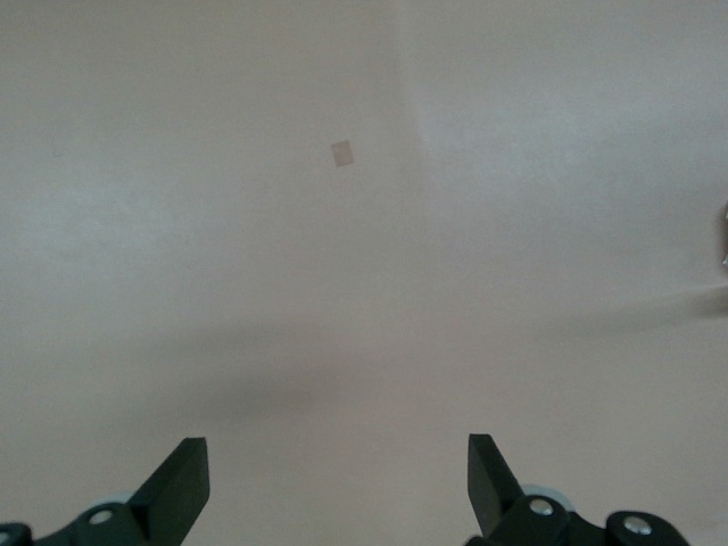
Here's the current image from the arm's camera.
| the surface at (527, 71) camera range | 543 mm |
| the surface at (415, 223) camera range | 567 mm |
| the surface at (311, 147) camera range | 560 mm |
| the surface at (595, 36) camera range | 537 mm |
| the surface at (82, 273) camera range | 585 mm |
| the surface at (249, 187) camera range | 567 mm |
